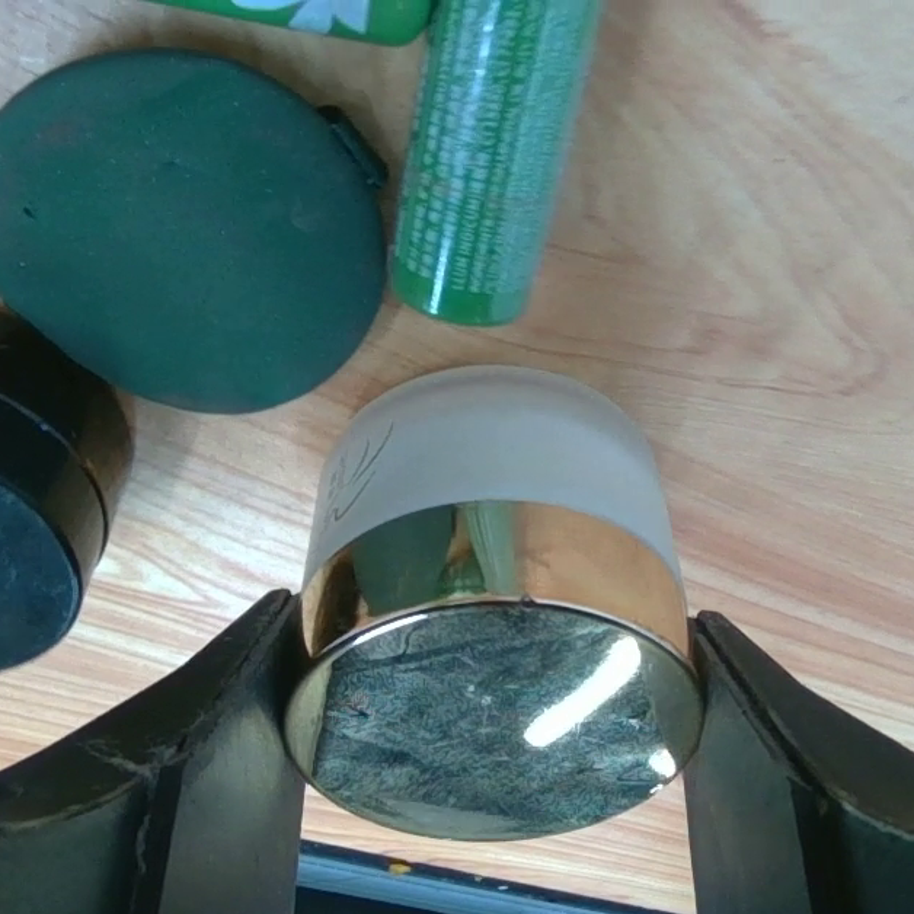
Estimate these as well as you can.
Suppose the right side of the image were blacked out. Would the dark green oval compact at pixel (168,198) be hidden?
no
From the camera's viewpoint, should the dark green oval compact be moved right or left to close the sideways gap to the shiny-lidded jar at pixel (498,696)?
right
